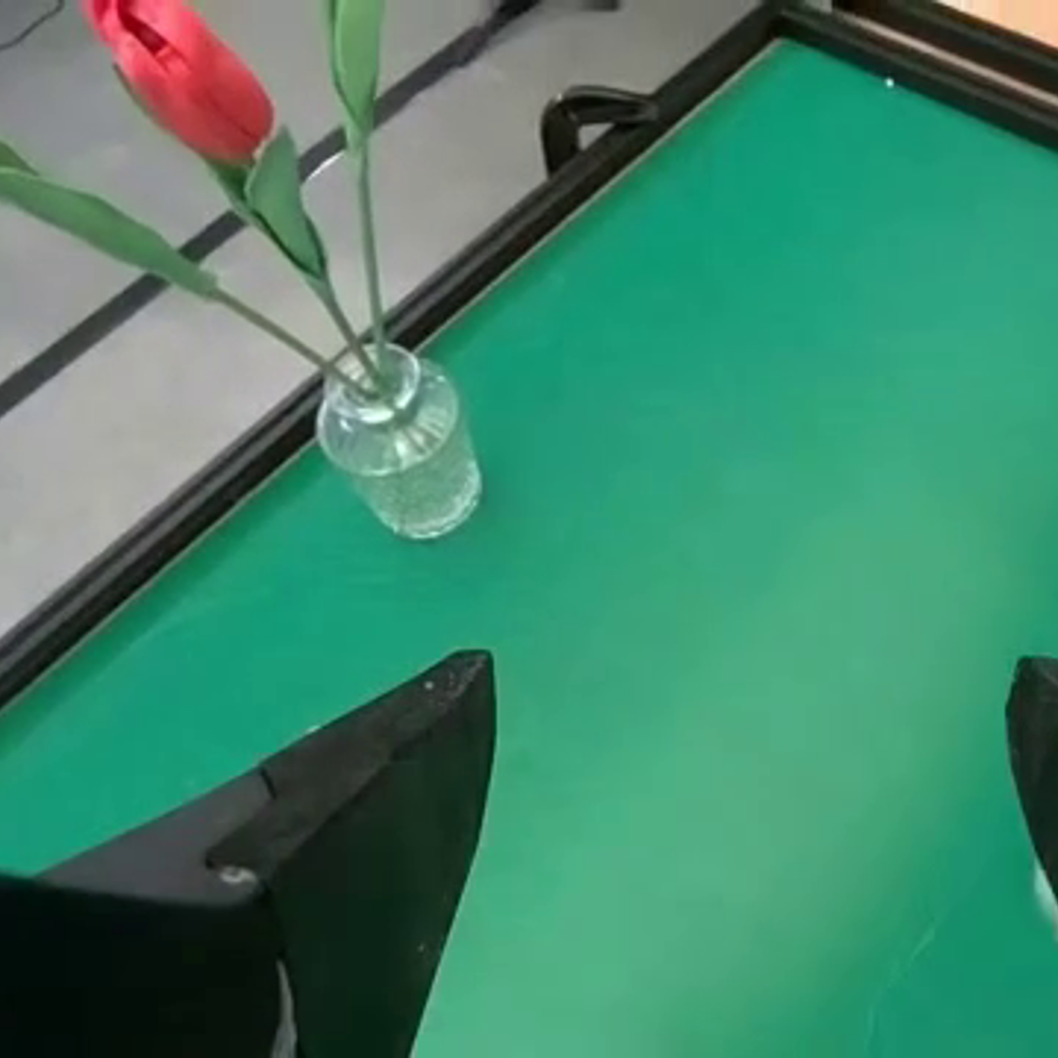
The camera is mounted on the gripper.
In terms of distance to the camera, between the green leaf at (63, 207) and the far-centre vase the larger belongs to the far-centre vase.
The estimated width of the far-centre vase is 6.2 cm.
